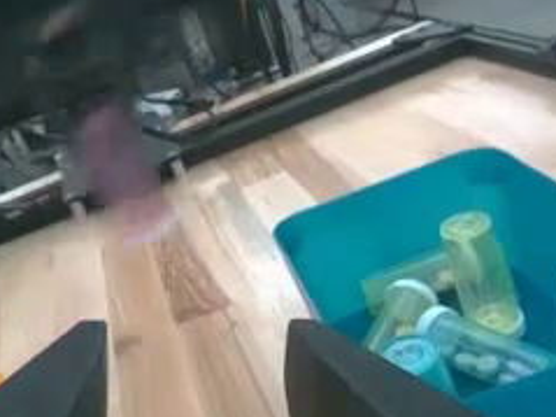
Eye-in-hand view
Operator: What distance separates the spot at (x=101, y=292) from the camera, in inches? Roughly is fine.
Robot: It's about 22 inches away.
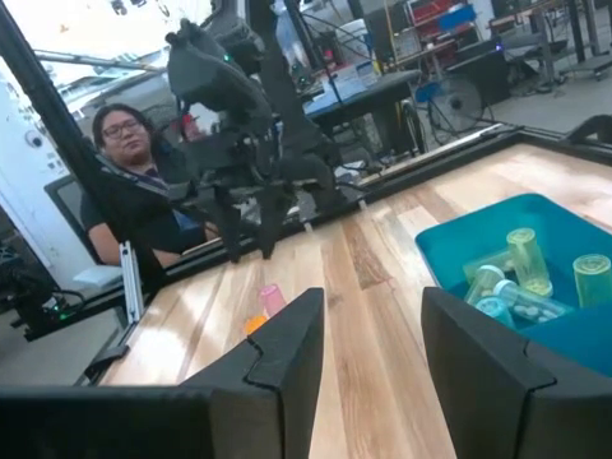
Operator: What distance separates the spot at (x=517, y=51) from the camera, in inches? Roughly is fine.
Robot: It's about 144 inches away.
